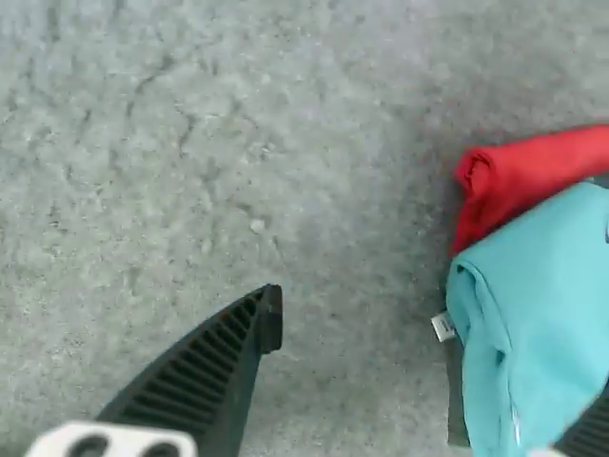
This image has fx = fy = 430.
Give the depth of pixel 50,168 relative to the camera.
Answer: About 24.6 centimeters
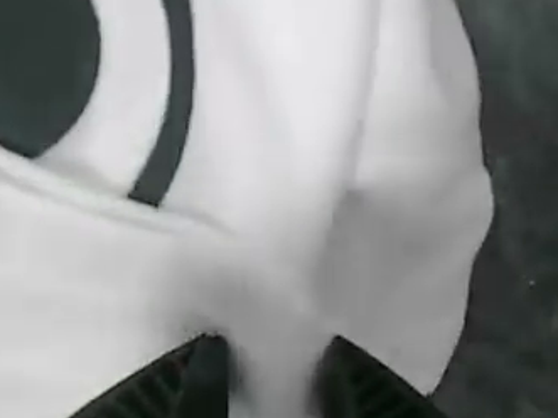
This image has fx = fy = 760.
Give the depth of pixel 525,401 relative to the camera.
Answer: About 15.0 centimeters
